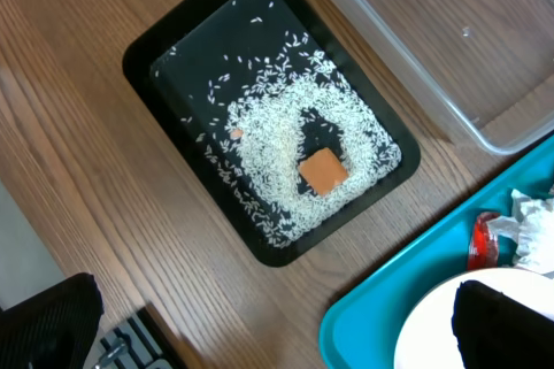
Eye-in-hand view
Give the up/down error between the gripper's forward axis and the teal plastic serving tray located at [362, 323], measured in the wrist camera view.
a) 0.245 meters up
b) 0.245 meters down
b) 0.245 meters down
How far does the hand need to go straight ahead to be even with the teal plastic serving tray located at [362, 323]?
a) 0.098 meters
b) 0.048 meters
c) 0.201 meters
c) 0.201 meters
Is the teal plastic serving tray located at [362, 323] right of the gripper or left of it?
a) right
b) left
a) right
